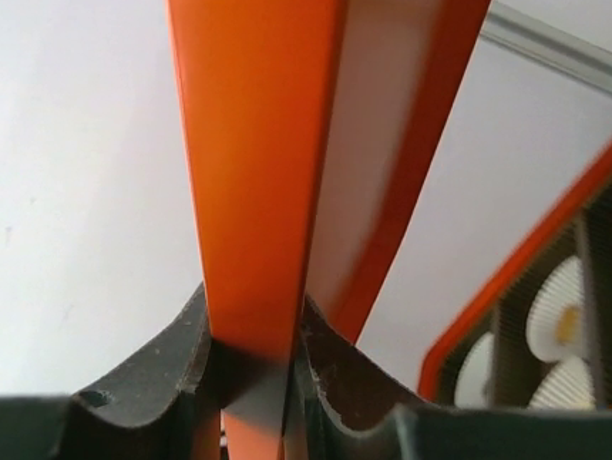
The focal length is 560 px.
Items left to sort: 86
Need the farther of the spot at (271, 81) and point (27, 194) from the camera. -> Point (27, 194) is deeper.
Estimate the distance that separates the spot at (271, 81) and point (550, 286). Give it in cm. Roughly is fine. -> Looks like 40 centimetres.
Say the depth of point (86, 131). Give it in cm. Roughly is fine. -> It's about 61 centimetres away.
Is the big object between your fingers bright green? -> No, it's orange.
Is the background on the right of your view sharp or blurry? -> The background on the right is blurry.
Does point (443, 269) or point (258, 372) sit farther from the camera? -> Looks like point (443, 269).
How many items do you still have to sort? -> I still have 86 items to sort.
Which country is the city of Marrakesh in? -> Marrakesh is in Morocco.
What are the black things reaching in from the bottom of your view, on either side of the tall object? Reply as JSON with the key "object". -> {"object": "gripper fingers"}
